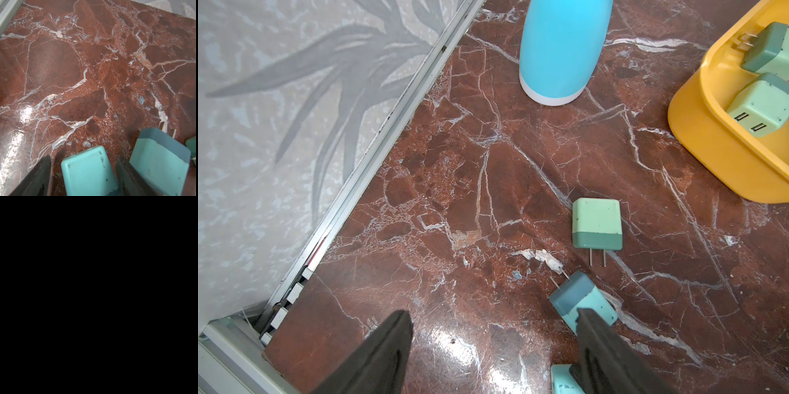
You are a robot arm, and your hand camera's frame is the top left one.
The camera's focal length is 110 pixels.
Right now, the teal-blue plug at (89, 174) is 1.1 centimetres from the gripper tips.
